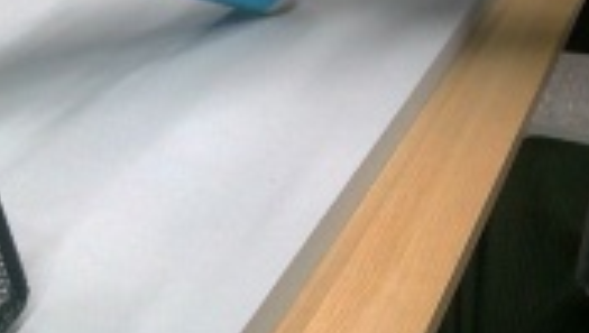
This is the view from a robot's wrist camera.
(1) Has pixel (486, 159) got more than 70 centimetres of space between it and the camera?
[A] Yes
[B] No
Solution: [B] No
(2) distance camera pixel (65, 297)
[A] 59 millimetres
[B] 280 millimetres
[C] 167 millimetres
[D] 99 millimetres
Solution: [B] 280 millimetres
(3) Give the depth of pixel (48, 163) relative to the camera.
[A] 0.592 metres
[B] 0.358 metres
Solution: [B] 0.358 metres
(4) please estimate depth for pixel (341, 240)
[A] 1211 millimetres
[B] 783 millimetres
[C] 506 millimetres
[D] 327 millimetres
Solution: [D] 327 millimetres
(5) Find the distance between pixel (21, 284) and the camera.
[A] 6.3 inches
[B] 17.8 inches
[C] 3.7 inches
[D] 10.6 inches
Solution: [D] 10.6 inches
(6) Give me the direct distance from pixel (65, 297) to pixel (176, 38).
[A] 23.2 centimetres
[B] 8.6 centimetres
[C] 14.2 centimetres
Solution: [A] 23.2 centimetres
